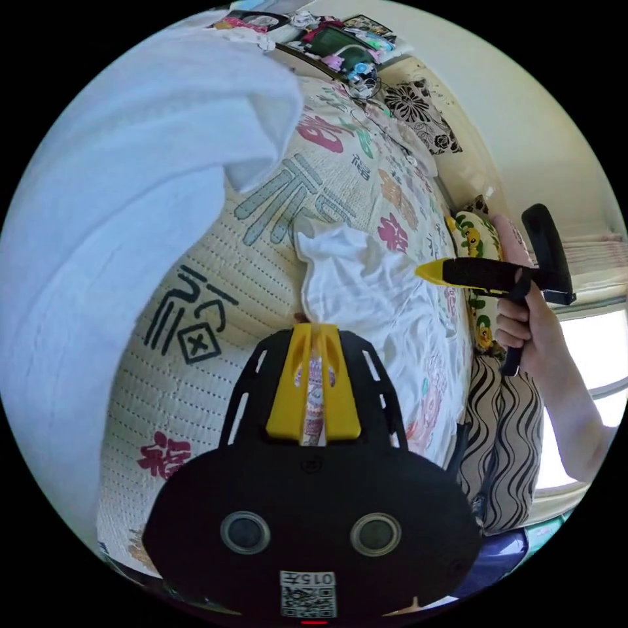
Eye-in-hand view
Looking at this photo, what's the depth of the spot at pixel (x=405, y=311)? That's 264mm.
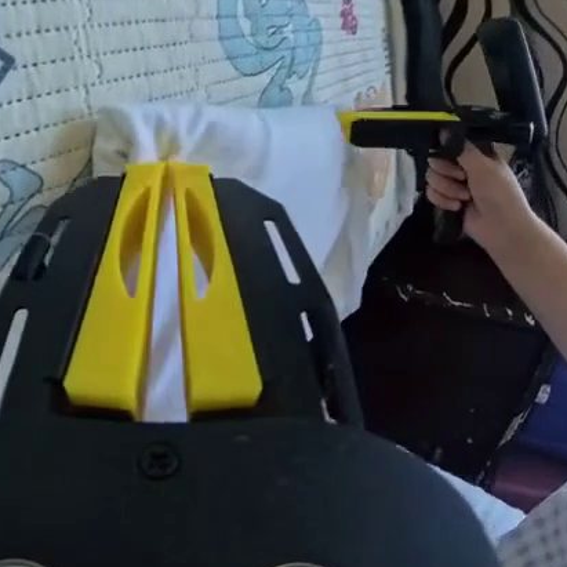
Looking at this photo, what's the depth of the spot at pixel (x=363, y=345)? That's 768mm.
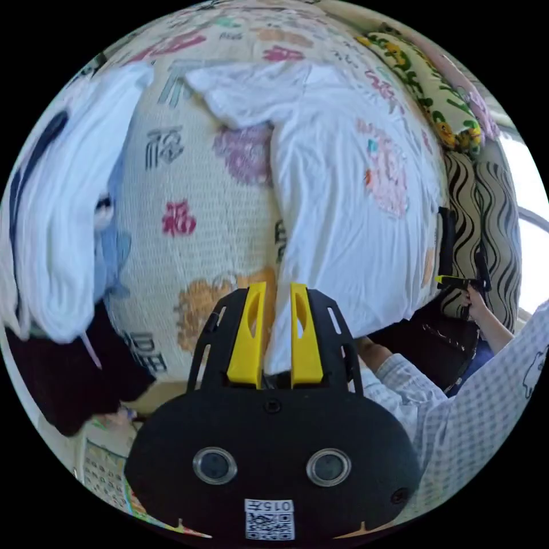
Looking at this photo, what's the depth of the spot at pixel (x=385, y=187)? That's 255mm.
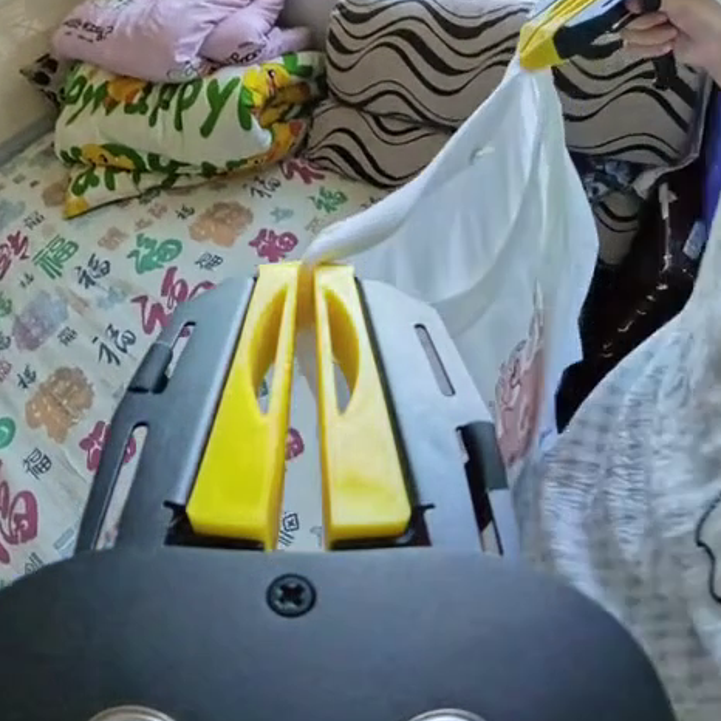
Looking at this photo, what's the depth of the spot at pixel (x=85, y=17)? That's 895mm.
